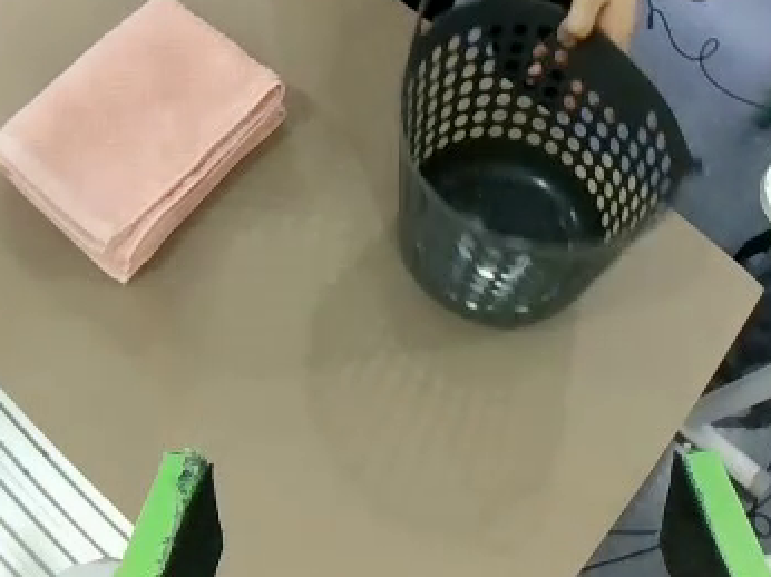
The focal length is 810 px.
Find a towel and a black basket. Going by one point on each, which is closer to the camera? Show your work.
Towel: at (123, 145), depth ~ 72.0 cm
Black basket: at (544, 152), depth ~ 79.5 cm
Depths: 72.0 < 79.5
Closer to the camera: towel
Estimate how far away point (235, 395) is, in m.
0.71
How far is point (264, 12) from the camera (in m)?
0.86
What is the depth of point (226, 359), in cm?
72.2
